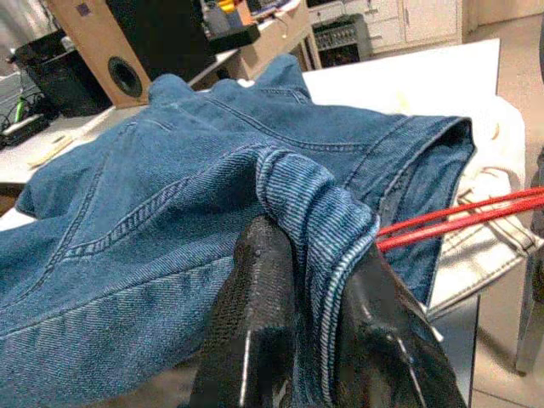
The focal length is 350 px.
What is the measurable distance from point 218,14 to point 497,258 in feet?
3.713

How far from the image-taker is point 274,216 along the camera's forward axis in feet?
0.267

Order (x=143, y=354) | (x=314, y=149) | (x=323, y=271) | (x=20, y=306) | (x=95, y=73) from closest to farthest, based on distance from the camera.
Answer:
(x=323, y=271)
(x=143, y=354)
(x=20, y=306)
(x=314, y=149)
(x=95, y=73)

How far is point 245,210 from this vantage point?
110 mm

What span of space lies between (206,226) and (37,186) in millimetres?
239

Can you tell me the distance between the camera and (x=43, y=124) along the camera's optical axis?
1097 mm

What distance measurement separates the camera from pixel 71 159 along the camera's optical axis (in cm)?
29.7

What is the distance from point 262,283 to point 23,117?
4.620 feet

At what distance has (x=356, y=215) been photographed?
71 millimetres

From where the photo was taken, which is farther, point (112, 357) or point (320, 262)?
point (112, 357)

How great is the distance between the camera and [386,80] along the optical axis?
0.552 meters

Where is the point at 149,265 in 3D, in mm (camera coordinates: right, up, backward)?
(-42, -20, -116)

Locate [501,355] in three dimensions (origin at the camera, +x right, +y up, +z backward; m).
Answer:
(0.542, -0.357, -0.819)

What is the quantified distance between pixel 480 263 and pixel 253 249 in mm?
197

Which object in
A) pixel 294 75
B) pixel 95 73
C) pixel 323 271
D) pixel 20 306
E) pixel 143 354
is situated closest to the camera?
pixel 323 271

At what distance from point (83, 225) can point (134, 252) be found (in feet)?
0.294

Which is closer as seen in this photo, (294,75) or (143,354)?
(143,354)

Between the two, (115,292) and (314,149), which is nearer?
(115,292)

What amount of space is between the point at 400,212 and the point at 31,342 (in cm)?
20.5

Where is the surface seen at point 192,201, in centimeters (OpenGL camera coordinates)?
(-2.8, 0.1, -11.8)

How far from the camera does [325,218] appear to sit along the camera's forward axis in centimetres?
7.2

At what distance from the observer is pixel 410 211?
0.227 meters

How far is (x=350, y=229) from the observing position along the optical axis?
6.9cm
